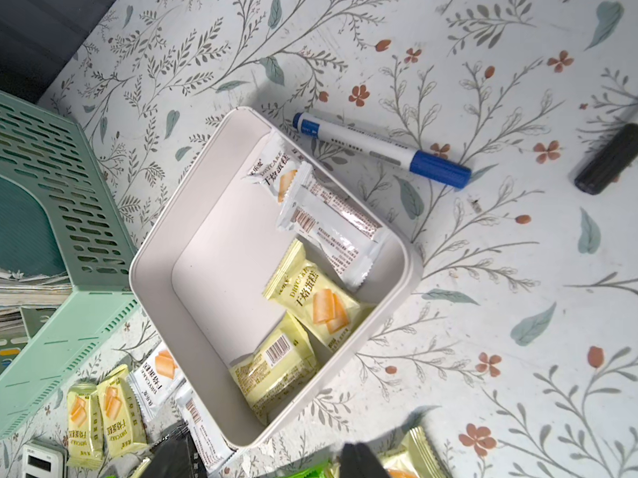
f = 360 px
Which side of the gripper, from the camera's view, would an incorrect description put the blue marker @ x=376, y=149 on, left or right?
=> left
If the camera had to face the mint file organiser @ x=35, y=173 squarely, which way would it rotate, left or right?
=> left
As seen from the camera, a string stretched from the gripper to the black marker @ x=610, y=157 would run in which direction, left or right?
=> right
